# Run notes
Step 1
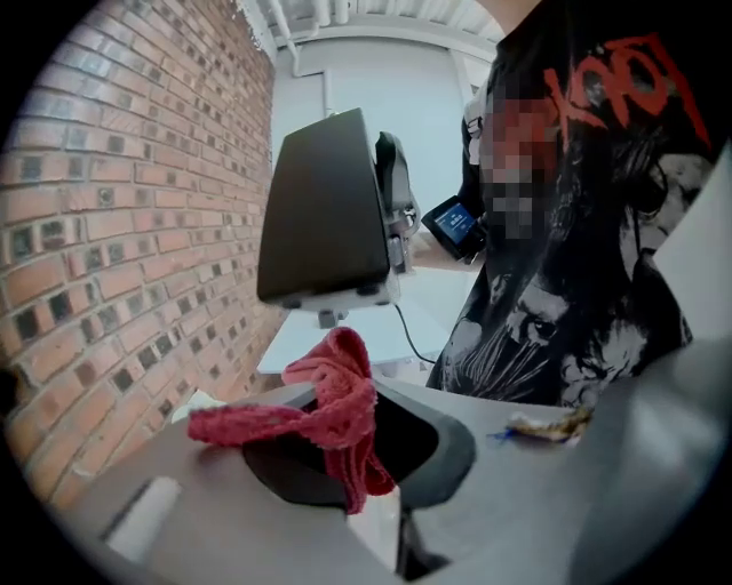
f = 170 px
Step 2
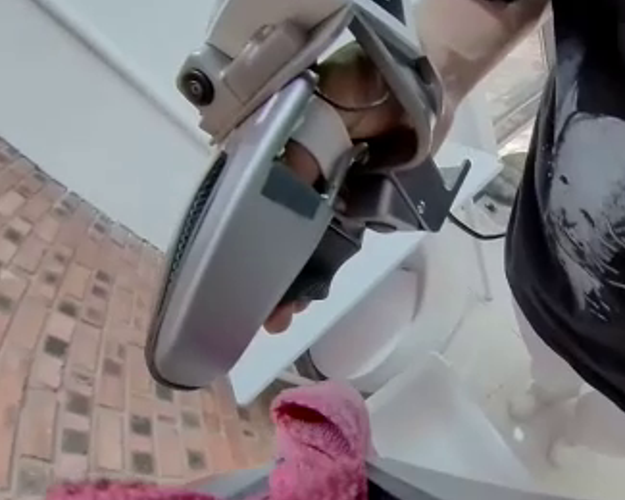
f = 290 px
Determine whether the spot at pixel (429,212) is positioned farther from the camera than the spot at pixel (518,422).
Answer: no
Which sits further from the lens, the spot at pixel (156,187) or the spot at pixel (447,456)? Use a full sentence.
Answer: Comparing the spot at pixel (156,187) and the spot at pixel (447,456), the more distant object is the spot at pixel (156,187).
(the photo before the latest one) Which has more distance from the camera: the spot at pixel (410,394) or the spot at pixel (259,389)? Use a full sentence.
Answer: Seen from the camera, of the spot at pixel (259,389) and the spot at pixel (410,394) the further one is the spot at pixel (259,389).
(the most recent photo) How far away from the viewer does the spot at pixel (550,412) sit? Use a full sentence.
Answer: The range from the camera to the spot at pixel (550,412) is 56.0 cm.
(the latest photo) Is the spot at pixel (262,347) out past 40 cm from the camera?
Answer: yes
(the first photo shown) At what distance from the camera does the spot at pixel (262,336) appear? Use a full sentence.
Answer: The camera sees the spot at pixel (262,336) at a depth of 76.8 cm.
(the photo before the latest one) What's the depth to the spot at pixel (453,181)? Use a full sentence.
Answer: In camera coordinates, the spot at pixel (453,181) has a depth of 94.7 cm.
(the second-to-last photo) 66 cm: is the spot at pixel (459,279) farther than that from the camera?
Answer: yes
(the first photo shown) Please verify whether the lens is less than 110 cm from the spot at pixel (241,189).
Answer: yes
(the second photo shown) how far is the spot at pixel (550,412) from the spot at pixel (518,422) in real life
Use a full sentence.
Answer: The distance from the spot at pixel (518,422) to the spot at pixel (550,412) is 10.1 cm.
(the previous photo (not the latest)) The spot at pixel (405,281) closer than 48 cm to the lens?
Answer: no
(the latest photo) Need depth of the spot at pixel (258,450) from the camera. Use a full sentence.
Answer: In camera coordinates, the spot at pixel (258,450) has a depth of 62.4 cm.
